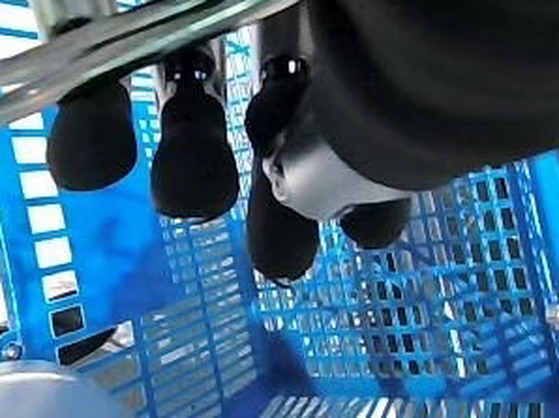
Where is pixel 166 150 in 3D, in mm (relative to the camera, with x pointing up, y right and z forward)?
(13, -26, 130)

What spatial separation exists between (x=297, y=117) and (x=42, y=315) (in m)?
0.218

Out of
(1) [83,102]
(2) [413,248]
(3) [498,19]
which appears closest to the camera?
(3) [498,19]

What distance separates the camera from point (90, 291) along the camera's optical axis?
32.1cm

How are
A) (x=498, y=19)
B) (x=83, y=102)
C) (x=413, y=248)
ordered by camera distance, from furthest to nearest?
(x=413, y=248)
(x=83, y=102)
(x=498, y=19)

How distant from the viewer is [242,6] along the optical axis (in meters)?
0.104

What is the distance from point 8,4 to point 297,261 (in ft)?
0.767

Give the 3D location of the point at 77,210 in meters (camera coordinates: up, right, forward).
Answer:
(-0.001, -0.113, 0.316)

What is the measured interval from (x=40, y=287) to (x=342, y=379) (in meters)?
0.261

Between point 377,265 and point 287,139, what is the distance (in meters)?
0.345

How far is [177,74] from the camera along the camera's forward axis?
13.5cm

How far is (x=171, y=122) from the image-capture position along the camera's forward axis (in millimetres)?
133

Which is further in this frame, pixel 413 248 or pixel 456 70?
pixel 413 248

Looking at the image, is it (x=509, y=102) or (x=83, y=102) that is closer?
(x=509, y=102)

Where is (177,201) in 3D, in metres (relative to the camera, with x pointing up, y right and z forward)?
(0.002, -0.023, 0.130)

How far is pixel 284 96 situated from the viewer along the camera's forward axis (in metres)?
0.141

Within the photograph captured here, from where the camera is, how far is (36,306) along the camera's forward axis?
0.900 feet

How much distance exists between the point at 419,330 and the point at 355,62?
382mm

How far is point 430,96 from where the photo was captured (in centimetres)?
6.9

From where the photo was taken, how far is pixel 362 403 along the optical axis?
1.448ft

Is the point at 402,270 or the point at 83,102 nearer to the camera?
the point at 83,102

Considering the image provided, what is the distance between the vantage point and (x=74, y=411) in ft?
0.559
